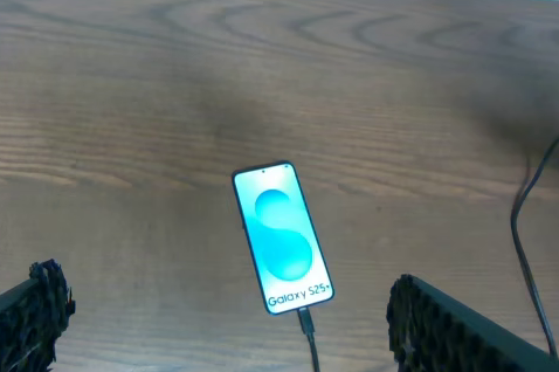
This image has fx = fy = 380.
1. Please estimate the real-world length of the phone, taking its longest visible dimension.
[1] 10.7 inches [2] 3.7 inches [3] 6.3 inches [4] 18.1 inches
[3]
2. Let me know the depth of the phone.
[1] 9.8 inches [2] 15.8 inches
[2]
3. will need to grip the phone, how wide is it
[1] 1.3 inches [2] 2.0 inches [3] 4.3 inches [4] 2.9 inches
[4]
